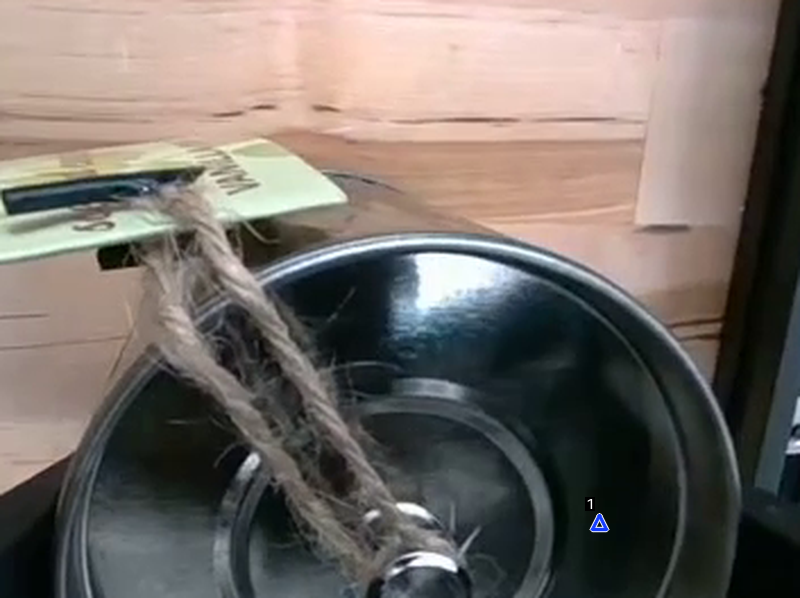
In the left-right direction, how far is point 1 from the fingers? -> Right by 2.4cm.
